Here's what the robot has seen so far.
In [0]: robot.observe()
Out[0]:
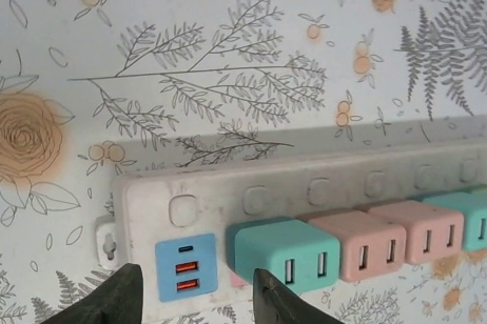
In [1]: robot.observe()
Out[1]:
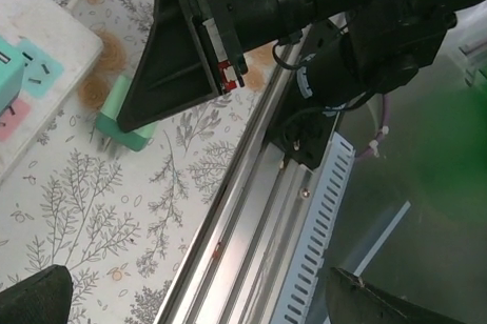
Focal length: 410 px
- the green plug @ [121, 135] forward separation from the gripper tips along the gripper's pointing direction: 7 inches
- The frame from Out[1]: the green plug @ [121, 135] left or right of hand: Left
